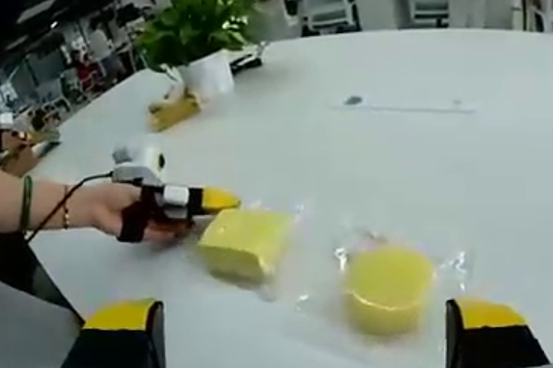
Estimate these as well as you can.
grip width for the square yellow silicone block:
4.0 inches
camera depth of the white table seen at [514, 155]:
15.5 inches
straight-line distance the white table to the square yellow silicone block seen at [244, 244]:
15.3 inches
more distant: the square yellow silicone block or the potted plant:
the potted plant
